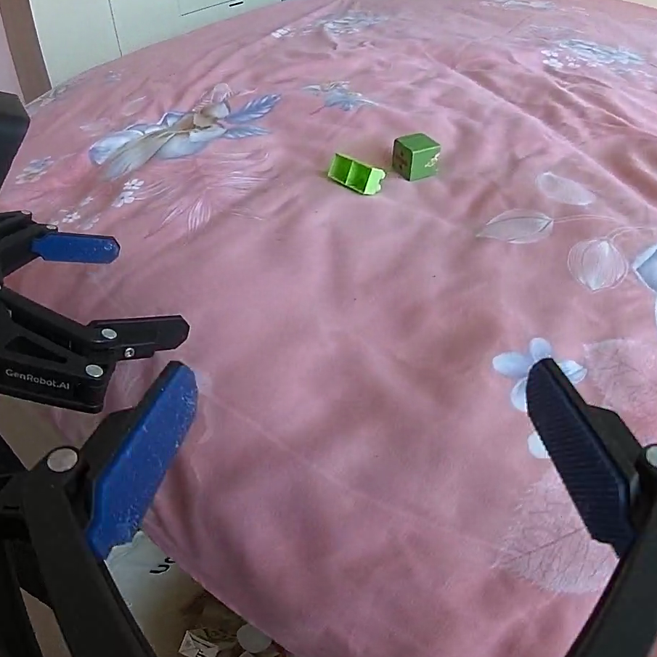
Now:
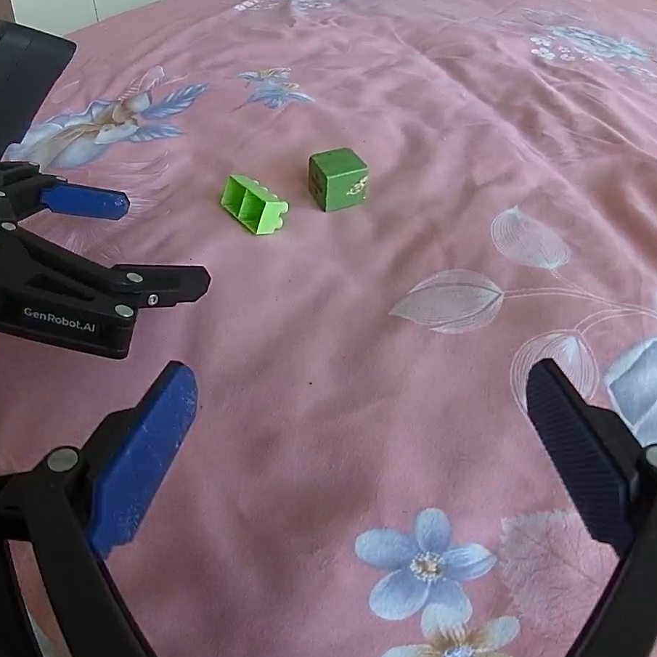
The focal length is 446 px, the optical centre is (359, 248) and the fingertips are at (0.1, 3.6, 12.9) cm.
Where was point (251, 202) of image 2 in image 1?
[358, 170]
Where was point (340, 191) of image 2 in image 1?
[420, 164]
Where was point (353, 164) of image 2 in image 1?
[429, 143]
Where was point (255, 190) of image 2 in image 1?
[360, 162]
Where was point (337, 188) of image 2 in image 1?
[419, 161]
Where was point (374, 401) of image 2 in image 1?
[481, 282]
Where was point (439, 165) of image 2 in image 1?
[488, 147]
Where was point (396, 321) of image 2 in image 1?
[483, 239]
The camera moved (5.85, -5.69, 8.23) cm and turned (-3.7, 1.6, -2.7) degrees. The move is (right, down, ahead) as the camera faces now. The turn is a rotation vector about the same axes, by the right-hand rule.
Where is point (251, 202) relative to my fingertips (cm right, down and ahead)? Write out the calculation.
Same point in image 1: (358, 170)
Lens distortion: small
With the camera's turn undone = (358, 170) rotated by (3.7, -1.6, 2.7) degrees = (350, 140)
Parallax in x = 350 − 251 = 99 px
Pixels from centre = 350 − 359 = -9 px
Depth = (focal length × move right − pixels from centre × move ahead) / parallax = (446 × 5.85 − (-9) × 8.23) / 99 = (2609.1 − (-74.07)) / 99 = 2683.17 / 99 = 27.1 cm
Right of the camera ≈ -6.8 cm
Down from the camera ≈ -2.9 cm
Offset = (right, down, depth) − fingertips = (-6.8, -2.9, 27.1) − (0.1, 3.6, 12.9) = (-6.9, -6.5, 14.2) cm
If I closed now, would that point be between the fingertips? no
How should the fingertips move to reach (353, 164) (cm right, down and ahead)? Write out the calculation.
Same point in image 1: (429, 143)
Lens distortion: small
With the camera's turn undone = (429, 143) rotated by (3.7, -1.6, 2.7) degrees = (423, 116)
Parallax in x = 423 − 353 = 70 px
Pixels from centre = 423 − 359 = 64 px
Depth = (focal length × move right − pixels from centre × move ahead) / parallax = (446 × 5.85 − 64 × 8.23) / 70 = (2609.1 − 526.72) / 70 = 2082.38 / 70 = 29.7 cm
Right of the camera = (x − centre x) × depth / focal length = (353 − 359) × 29.7 / 446 = -0.4 cm
Down from the camera = (y − centre y) × depth / focal length = (164 − 248) × 29.7 / 446 = -5.6 cm
Offset = (right, down, depth) − fingertips = (-0.4, -5.6, 29.7) − (0.1, 3.6, 12.9) = (-0.5, -9.2, 16.8) cm
If I closed now, would that point be between the fingertips? no
